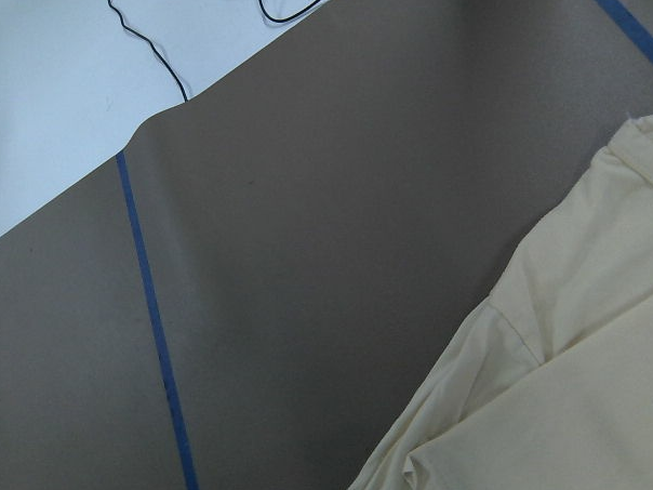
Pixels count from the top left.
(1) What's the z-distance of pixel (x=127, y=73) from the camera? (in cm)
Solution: Looks like 68.4 cm.
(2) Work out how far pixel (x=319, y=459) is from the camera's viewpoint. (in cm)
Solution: That's 32.2 cm.
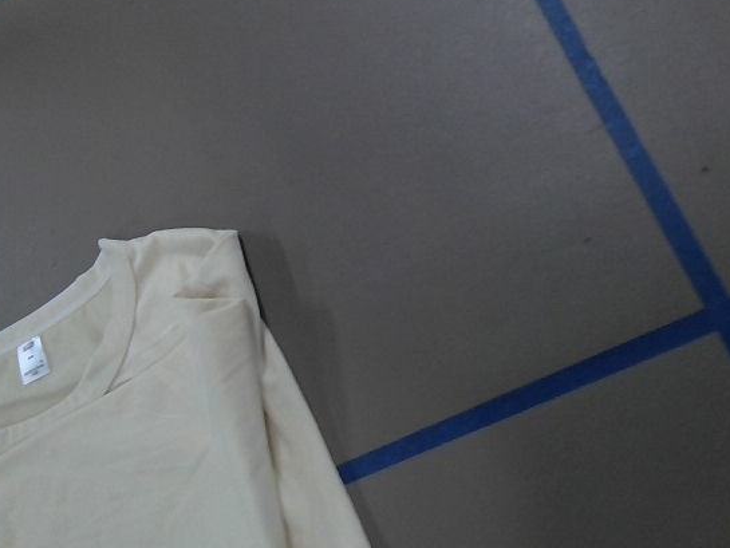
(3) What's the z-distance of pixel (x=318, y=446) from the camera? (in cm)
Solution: Looks like 29.5 cm.
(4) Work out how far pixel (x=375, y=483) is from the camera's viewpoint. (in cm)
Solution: That's 29.4 cm.
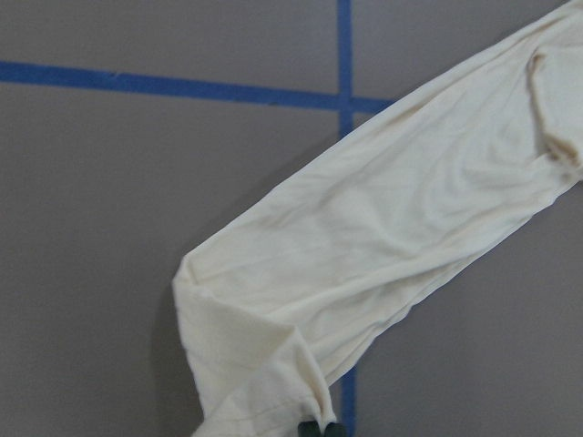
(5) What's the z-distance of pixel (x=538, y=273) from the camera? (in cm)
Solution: Looks like 31.5 cm.
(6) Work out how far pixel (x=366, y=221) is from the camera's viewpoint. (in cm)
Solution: That's 25.3 cm.
